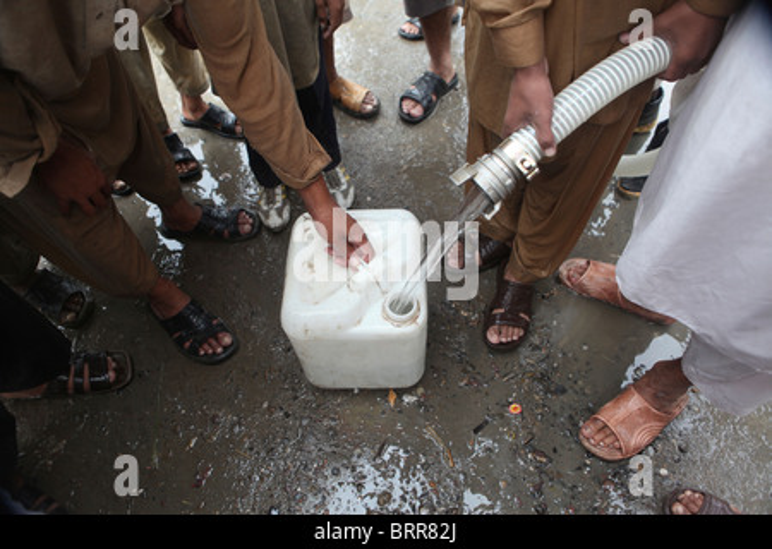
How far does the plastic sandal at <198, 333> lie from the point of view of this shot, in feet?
Estimated at 4.3 feet.

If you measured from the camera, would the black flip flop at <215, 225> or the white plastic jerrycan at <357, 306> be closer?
The white plastic jerrycan is closer.

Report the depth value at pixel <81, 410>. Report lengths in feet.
The camera is 4.1 feet from pixel <81, 410>.

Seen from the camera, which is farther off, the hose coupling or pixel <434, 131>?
It would be pixel <434, 131>.

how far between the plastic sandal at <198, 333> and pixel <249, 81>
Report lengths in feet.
Somewhere around 2.1 feet.

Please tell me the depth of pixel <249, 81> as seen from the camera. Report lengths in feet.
About 3.0 feet.

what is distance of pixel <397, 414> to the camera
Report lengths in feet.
Its depth is about 4.0 feet.

